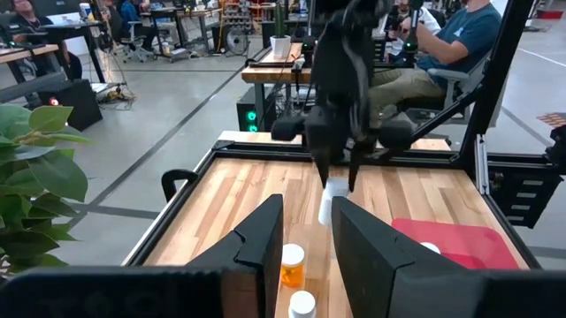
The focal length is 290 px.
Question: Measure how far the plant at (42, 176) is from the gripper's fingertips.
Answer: approx. 16.6 cm

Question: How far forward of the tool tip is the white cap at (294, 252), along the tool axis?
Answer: approx. 31.2 cm

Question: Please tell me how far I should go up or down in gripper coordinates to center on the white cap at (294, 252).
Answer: 25.8 cm down

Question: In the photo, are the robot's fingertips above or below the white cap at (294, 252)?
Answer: above

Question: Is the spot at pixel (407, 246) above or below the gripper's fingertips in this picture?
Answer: below

